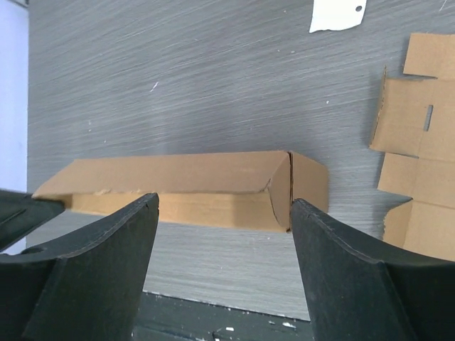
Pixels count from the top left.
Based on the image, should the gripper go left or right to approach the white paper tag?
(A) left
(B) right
B
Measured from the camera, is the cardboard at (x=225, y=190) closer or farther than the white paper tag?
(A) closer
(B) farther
A
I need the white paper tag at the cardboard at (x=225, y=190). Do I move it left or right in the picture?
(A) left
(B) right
A
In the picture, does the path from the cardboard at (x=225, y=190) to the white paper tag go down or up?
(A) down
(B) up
B
